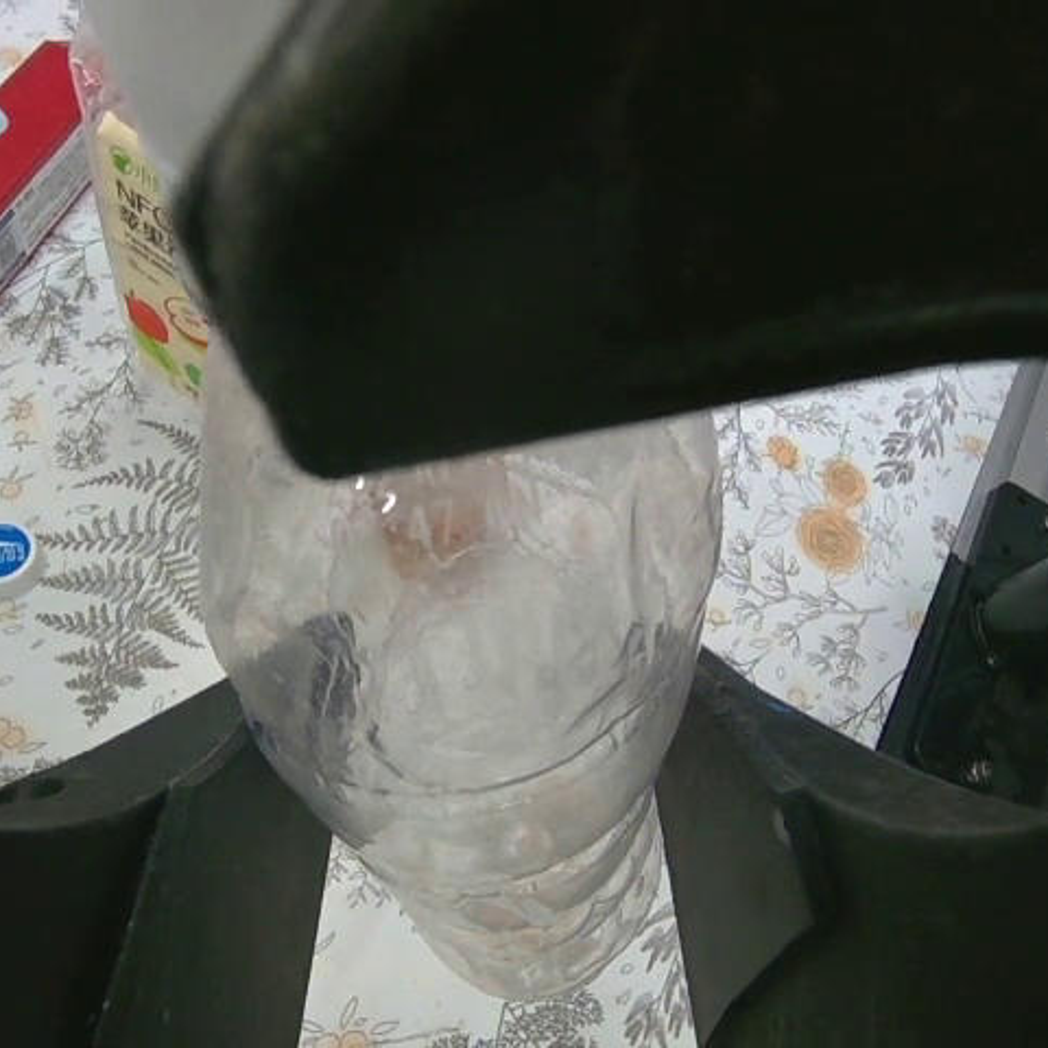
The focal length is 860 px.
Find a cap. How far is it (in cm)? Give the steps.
Location: (5, 557)
Opposite edges: (3, 522), (3, 597)
Span in pixels = 597 − 522 = 75 px
Physical span ≈ 3.1 cm
Distance from the camera = focal length × physical span / span in pixels = 860 × 3.1 / 75 = 35.5 cm
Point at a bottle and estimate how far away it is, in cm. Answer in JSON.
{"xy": [457, 642], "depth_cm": 7.6}
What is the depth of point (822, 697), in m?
0.423
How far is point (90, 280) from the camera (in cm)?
43.5
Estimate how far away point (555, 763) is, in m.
0.085
